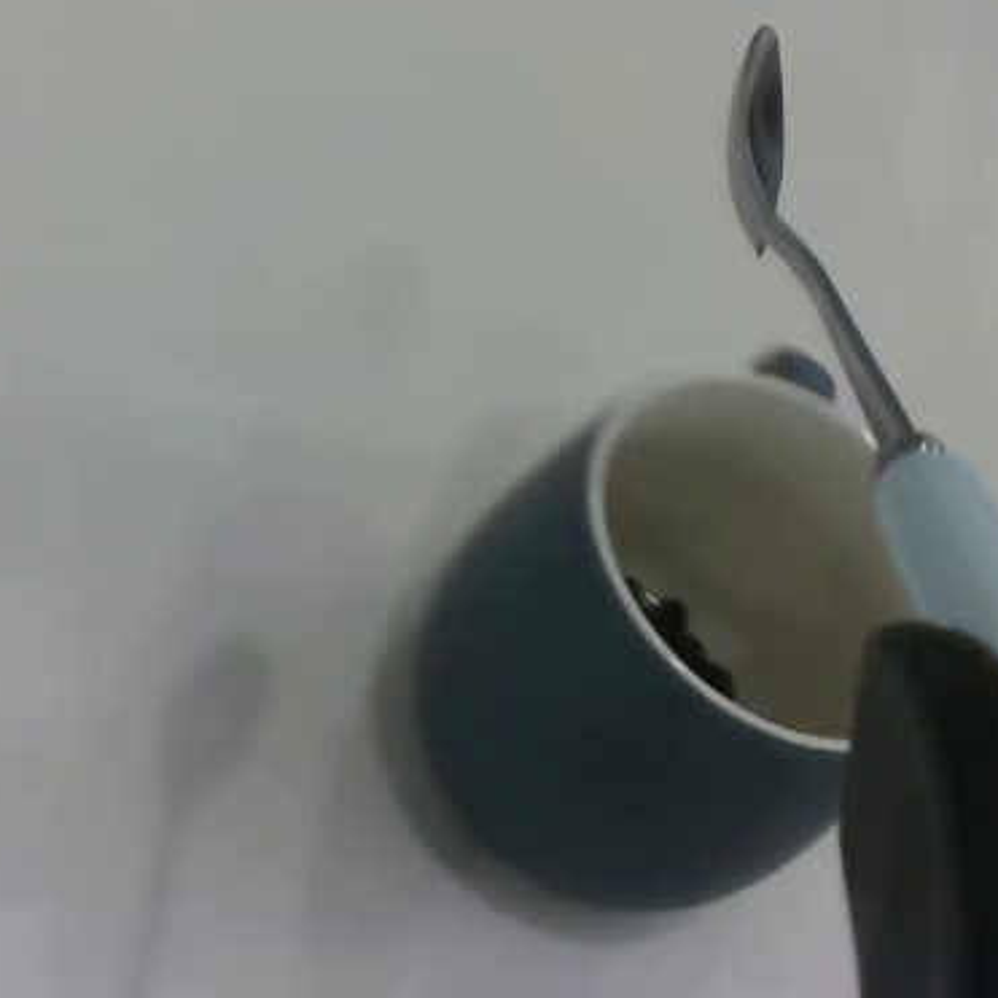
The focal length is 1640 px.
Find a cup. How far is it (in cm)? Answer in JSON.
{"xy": [636, 789], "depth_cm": 30.9}
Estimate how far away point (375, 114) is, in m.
0.493
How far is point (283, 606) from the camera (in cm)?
38.3
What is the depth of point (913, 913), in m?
0.108
